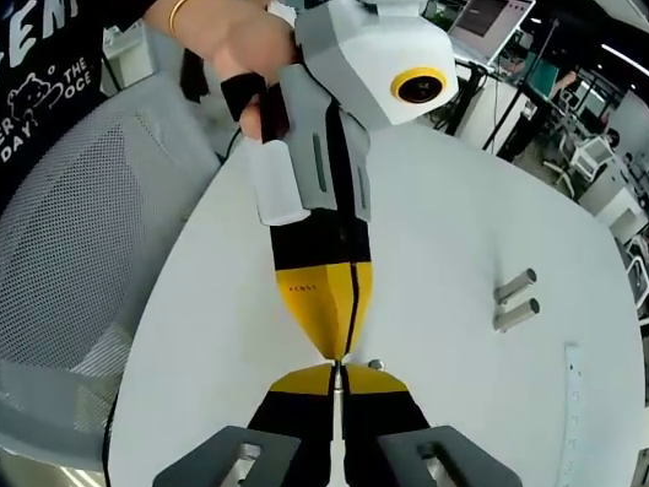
Give the depth of the cotter pin near 335,371 relative to the camera.
=> 10.6 cm.
Give the depth of the spot at 475,220 relative to the camera.
=> 35.2 cm.
Give the depth of the spot at 504,379 relative to the camera.
=> 22.0 cm.
Give the depth of the spot at 241,412 relative to the camera.
=> 17.9 cm.
Give the depth of the spot at 499,357 relative to the camera.
=> 23.6 cm.
Give the depth of the spot at 284,203 relative to the camera.
=> 8.9 cm.
